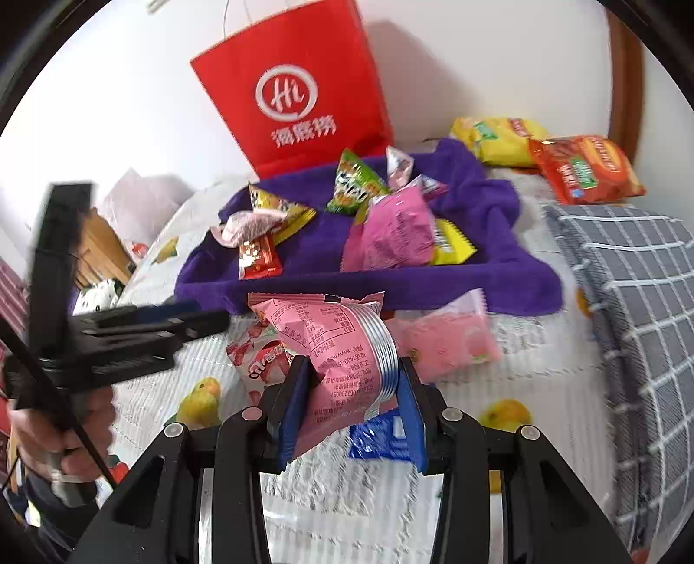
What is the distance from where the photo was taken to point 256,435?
69 mm

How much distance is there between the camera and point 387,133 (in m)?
0.34

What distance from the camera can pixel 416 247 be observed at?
0.20 meters

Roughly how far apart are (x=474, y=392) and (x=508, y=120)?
0.39 meters

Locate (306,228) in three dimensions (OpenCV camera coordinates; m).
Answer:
(-0.055, -0.081, 0.309)

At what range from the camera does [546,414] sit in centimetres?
13.2

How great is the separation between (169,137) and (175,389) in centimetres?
56.4

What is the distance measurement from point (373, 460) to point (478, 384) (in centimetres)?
8.7

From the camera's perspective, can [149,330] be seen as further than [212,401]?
No

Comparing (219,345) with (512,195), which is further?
(219,345)

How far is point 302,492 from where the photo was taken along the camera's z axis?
0.467ft

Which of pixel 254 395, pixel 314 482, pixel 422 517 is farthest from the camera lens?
pixel 254 395

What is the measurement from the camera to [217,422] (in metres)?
0.19

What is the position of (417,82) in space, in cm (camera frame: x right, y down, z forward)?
(10.7, -35.3, 32.7)

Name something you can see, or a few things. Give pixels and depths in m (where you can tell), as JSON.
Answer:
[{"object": "red paper bag", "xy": [303, 87], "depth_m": 0.260}, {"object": "light pink packet", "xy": [447, 339], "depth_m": 0.167}, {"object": "pink snack packet", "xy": [333, 343], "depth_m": 0.107}, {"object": "grey checked pillow", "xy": [629, 282]}]

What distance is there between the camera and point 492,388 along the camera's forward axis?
0.16 metres

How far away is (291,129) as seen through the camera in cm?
32.0

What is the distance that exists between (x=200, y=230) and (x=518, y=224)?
479 mm
